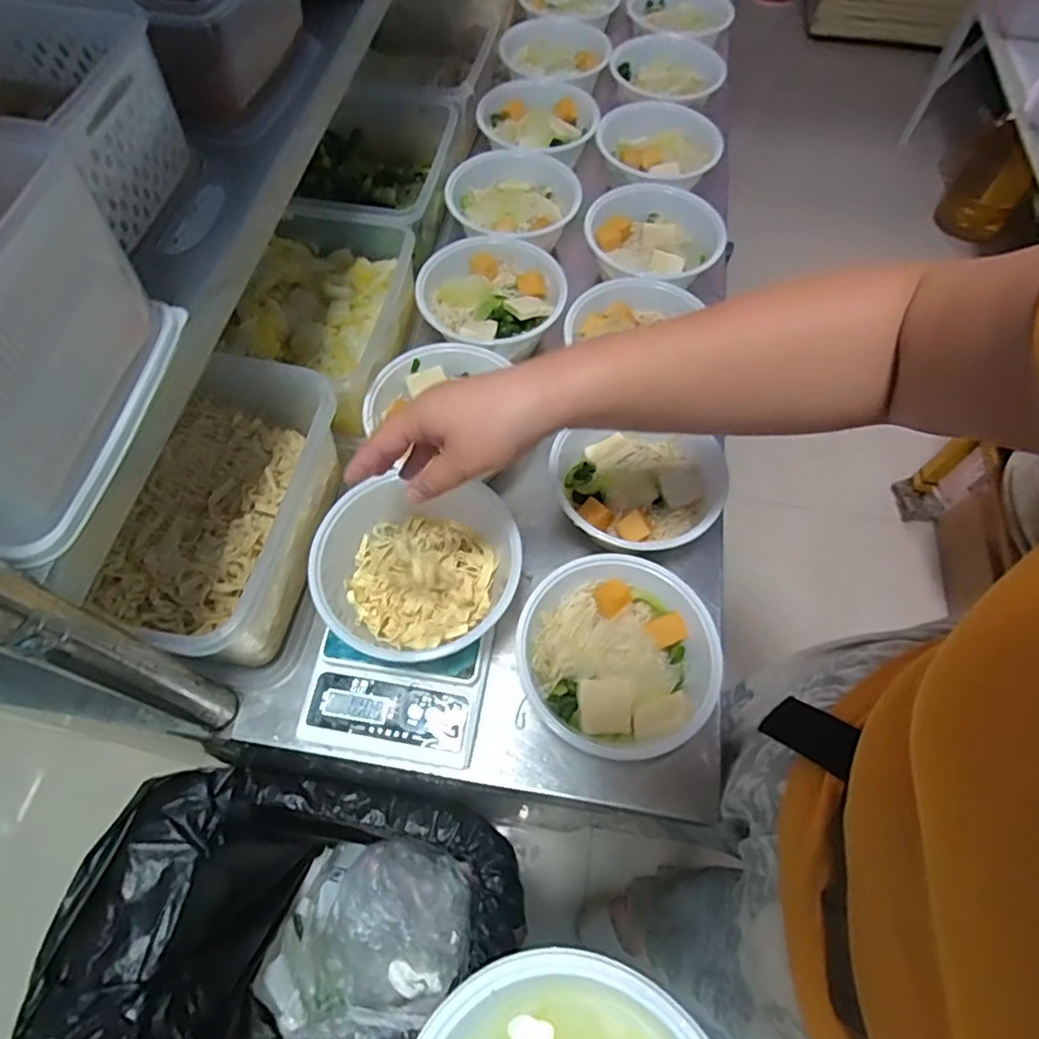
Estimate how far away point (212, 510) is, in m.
0.512
